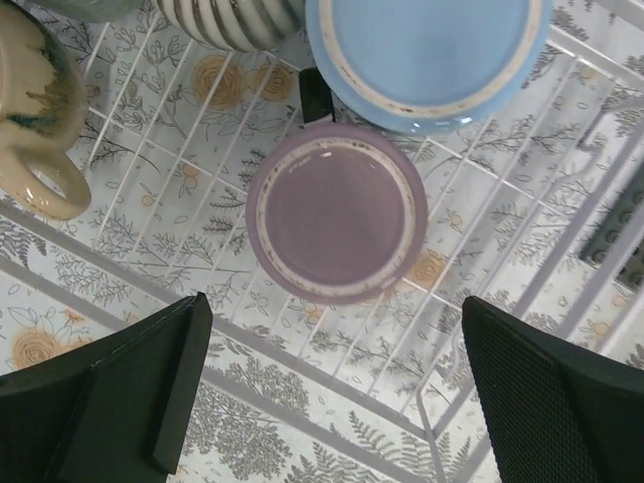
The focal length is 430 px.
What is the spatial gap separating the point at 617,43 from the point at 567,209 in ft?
0.39

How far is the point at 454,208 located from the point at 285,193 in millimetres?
167

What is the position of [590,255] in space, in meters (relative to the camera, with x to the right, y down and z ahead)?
(0.196, 0.010, 0.306)

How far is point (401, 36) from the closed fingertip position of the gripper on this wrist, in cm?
11.2

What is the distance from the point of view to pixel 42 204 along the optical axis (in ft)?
0.77

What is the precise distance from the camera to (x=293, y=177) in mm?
189

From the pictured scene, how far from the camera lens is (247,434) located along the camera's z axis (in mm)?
354

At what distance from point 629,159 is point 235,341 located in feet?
1.05

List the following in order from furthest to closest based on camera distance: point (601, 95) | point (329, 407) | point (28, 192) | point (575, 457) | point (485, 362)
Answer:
point (329, 407), point (601, 95), point (28, 192), point (485, 362), point (575, 457)

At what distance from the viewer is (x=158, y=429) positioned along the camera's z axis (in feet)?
0.35

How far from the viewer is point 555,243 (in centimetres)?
31.0

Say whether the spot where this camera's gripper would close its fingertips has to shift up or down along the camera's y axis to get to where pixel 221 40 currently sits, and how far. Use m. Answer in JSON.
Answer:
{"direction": "up", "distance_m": 0.122}

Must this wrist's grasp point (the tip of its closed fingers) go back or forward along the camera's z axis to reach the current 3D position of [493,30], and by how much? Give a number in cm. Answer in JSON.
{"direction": "forward", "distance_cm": 2.3}

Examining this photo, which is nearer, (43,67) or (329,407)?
(43,67)

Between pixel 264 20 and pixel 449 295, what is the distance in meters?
0.22

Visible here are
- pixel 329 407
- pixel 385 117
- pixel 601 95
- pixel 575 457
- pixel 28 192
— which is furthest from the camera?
pixel 329 407

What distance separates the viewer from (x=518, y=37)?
0.566ft

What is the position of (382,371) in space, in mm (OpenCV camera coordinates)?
(47, 102, 335)

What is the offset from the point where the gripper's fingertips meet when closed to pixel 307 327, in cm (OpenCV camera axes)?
(-1.5, 4.7, 18.7)

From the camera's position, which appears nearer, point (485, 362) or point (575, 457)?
point (575, 457)

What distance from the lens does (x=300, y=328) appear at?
0.34 metres

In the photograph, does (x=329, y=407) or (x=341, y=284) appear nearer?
(x=341, y=284)

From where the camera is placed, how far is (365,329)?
1.091 ft

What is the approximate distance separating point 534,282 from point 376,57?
220mm

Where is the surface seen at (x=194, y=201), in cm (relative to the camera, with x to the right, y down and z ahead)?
(-9.6, -3.0, 33.1)

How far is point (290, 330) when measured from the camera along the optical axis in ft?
1.11

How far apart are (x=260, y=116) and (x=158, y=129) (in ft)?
0.25
